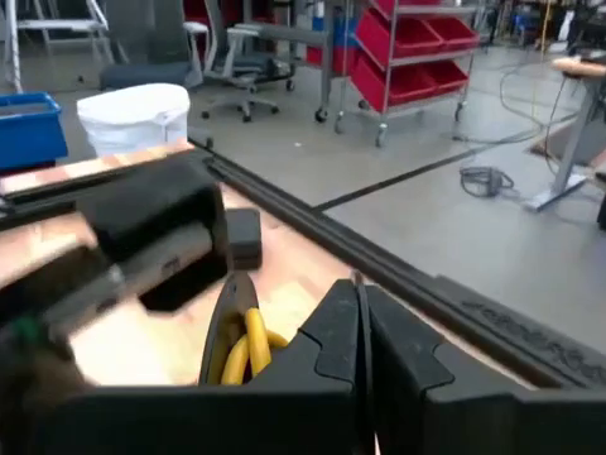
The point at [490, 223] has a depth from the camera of 209.5 centimetres.
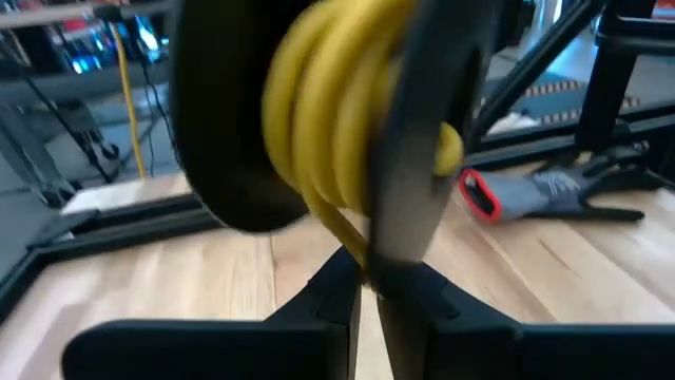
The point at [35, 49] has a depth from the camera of 201.3 centimetres.
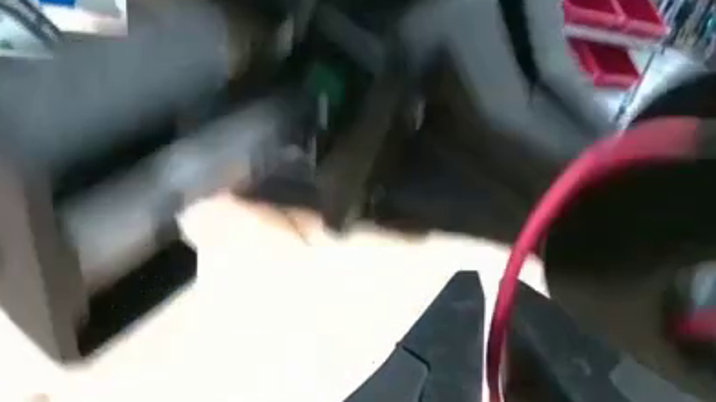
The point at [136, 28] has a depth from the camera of 8.3 centimetres.
